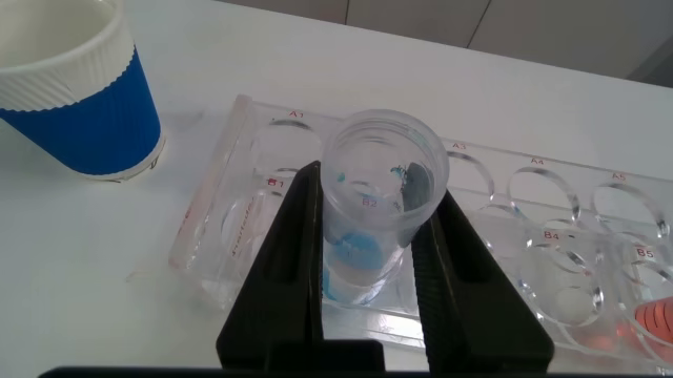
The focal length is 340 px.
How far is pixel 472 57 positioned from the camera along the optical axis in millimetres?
282

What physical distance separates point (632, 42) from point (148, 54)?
3.151 feet

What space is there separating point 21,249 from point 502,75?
1.114ft

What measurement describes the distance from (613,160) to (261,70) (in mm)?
264

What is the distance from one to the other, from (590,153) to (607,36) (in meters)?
0.763

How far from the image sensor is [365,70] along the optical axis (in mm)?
265

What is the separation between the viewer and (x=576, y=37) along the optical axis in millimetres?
815

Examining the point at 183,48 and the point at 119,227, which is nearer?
the point at 119,227

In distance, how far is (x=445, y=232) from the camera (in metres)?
0.093

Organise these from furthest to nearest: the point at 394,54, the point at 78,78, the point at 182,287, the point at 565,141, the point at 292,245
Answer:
the point at 394,54
the point at 565,141
the point at 182,287
the point at 78,78
the point at 292,245

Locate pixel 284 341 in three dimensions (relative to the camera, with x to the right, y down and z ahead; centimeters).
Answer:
(-0.9, 2.9, 6.4)

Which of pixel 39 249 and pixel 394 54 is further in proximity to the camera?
pixel 394 54

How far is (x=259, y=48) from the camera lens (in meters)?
0.268

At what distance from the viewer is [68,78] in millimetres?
132

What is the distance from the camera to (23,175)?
197 mm

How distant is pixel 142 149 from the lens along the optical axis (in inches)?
7.48

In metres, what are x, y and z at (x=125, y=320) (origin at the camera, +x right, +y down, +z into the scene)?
(-0.099, 0.064, 0.163)

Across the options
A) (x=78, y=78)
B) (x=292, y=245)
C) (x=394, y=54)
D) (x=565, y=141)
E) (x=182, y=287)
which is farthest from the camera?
(x=394, y=54)

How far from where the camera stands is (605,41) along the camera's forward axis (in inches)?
30.57

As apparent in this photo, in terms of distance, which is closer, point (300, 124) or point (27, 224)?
point (300, 124)

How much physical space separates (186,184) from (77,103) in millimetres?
72

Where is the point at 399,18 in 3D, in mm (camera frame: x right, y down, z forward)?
(207, -512, 1021)

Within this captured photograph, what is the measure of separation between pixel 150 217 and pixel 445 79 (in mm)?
230
